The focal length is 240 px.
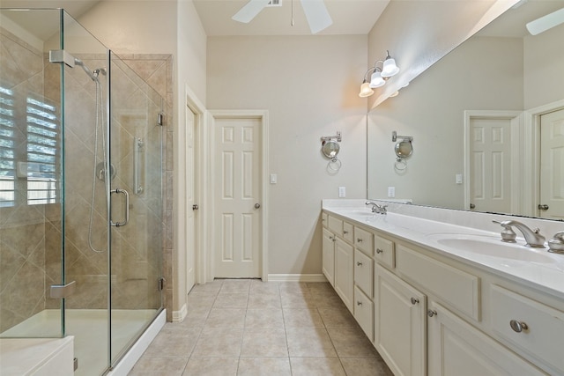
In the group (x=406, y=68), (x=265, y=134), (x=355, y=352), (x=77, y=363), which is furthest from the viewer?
(x=265, y=134)

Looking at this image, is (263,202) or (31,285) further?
(263,202)

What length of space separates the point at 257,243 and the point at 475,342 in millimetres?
2343

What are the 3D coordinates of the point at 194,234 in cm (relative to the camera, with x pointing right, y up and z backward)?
(-100, -53, -272)

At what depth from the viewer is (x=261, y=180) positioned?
9.48 feet

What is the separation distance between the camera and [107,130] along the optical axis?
5.49 ft

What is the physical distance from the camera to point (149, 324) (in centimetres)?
178

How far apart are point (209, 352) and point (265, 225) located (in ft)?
4.64

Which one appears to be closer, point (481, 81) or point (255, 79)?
point (481, 81)

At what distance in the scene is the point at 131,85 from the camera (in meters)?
1.85

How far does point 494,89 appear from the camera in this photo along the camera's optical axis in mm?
1299

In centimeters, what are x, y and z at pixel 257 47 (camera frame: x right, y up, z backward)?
(-29, 167, -285)

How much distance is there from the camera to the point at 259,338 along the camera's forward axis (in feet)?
5.82

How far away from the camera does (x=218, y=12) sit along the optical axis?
247cm

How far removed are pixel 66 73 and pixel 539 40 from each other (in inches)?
93.9

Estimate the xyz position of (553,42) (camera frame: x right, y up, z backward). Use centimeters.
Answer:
(116, 62, -102)

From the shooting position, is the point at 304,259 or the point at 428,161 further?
the point at 304,259

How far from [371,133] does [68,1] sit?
307cm

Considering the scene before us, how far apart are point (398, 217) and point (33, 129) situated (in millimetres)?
2986

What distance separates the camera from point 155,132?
6.57 ft

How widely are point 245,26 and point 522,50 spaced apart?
8.12 ft

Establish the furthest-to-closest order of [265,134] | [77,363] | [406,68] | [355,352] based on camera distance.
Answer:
[265,134]
[406,68]
[355,352]
[77,363]

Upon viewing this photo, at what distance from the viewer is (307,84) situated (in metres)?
2.87
